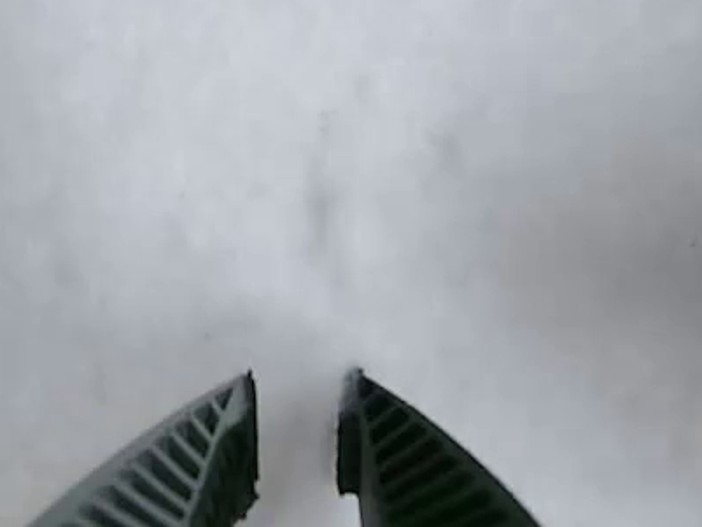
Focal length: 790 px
The depth at the spot at [639, 415] is 126 millimeters.
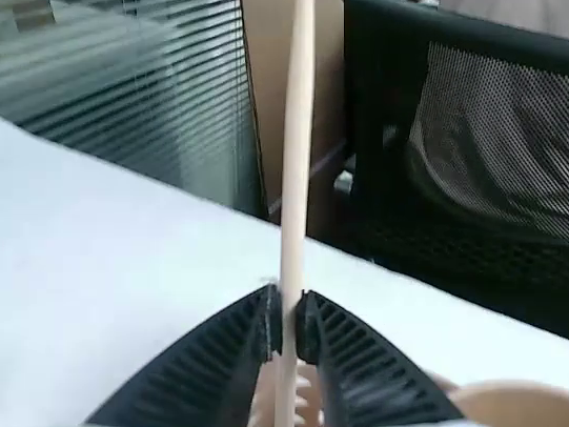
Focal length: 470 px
The depth at the spot at [519, 289] is 710 millimeters.
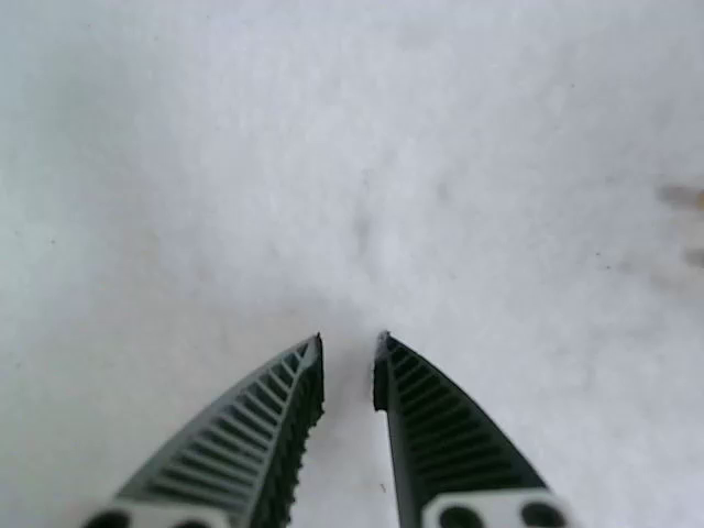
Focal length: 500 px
The depth at the spot at [608, 151] is 121 millimeters.
